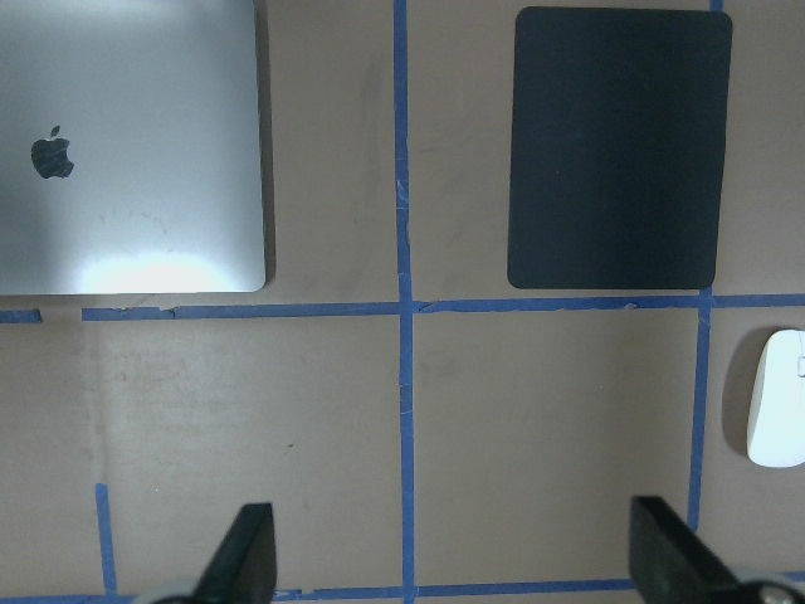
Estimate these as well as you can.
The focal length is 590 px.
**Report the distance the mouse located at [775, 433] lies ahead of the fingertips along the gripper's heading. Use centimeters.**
Approximately 29.8cm.

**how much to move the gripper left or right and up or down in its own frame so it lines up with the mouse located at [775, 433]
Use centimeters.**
28.2cm right, then 8.0cm down.

